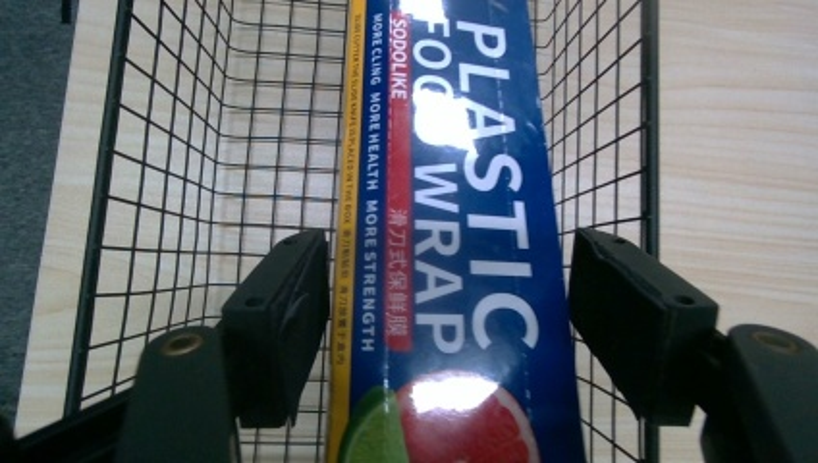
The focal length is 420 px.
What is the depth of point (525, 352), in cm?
8.3
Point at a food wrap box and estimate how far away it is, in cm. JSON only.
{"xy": [452, 386], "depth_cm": 7.8}
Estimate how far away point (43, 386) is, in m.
0.171
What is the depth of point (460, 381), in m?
0.079
